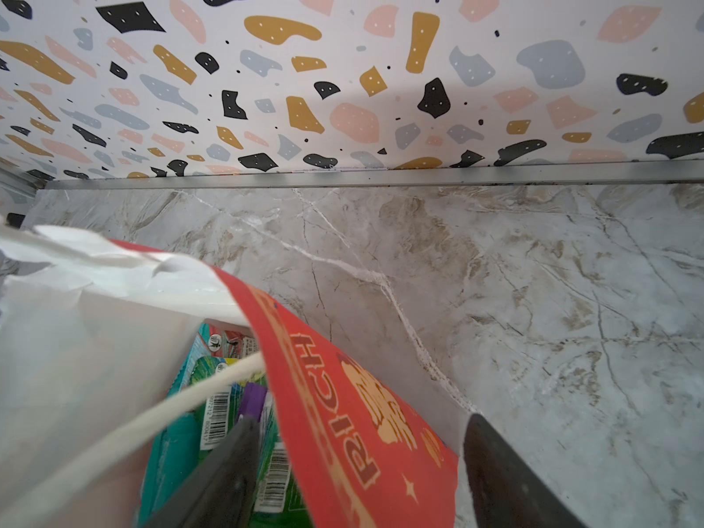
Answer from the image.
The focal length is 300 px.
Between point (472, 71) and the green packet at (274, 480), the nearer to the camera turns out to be the green packet at (274, 480).
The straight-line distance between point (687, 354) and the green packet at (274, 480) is 344 millimeters.
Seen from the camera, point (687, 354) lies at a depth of 237 millimeters.
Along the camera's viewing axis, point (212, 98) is 345 millimeters out.
